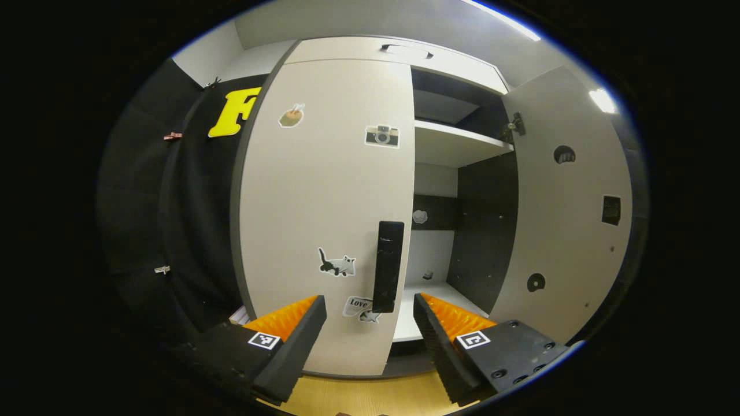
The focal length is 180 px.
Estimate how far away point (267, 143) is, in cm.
23.2
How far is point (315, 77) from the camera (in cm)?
23.5
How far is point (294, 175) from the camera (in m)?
0.239
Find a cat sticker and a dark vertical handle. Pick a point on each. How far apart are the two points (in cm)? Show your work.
Cat sticker: pixel (340, 266), depth ≈ 25.1 cm
Dark vertical handle: pixel (391, 227), depth ≈ 21.6 cm
Offset across the image ≈ 9.6 cm
Depth offset = 25.1 - 21.6 = 3.5 cm
Distance = √(offset across the image² + depth offset²) = √(9.6² + 3.5²) = 10.2 cm
